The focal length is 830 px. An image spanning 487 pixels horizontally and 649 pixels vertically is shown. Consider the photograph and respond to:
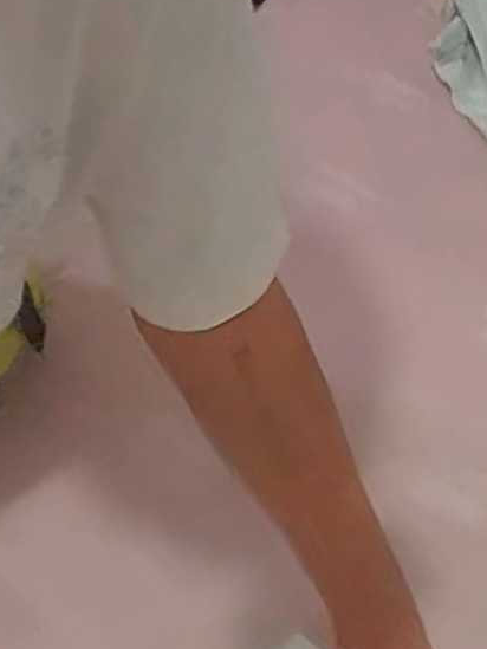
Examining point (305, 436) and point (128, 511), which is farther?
point (128, 511)

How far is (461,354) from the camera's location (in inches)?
33.60

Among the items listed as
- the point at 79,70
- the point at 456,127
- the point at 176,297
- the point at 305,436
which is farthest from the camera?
the point at 456,127

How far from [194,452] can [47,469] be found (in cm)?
12.3

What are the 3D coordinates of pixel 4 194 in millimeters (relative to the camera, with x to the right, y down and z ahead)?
(-90, -49, 315)

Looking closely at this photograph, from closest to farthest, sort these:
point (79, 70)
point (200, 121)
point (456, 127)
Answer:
1. point (79, 70)
2. point (200, 121)
3. point (456, 127)

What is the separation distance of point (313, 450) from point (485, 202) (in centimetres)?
57.7

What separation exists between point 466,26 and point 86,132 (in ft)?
2.754

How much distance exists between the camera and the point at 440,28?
41.35 inches

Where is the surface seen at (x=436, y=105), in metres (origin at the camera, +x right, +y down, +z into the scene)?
(0.237, -0.269, 1.004)

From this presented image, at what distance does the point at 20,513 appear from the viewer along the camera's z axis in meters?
0.692

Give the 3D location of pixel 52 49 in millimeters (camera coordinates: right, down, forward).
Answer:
(-65, -94, 284)

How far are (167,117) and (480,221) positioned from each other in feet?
2.146

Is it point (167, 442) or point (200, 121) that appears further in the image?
point (167, 442)

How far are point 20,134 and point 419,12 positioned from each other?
35.18 inches

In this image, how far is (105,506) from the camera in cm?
69.8

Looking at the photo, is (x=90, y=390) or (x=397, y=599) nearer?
(x=397, y=599)

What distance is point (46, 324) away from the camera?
0.735 m

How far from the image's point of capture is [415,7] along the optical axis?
1072 millimetres

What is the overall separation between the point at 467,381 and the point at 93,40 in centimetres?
62.8

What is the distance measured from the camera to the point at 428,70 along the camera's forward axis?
1.022 metres

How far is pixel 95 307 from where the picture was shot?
735 mm

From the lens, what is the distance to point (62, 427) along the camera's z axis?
71.8 cm
